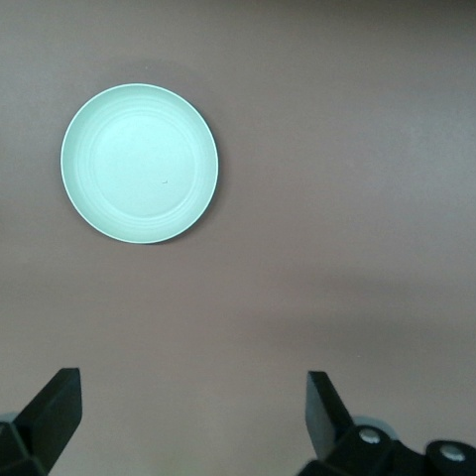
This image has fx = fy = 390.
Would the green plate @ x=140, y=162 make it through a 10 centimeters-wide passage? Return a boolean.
False
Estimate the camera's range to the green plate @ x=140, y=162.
About 56.4 centimeters
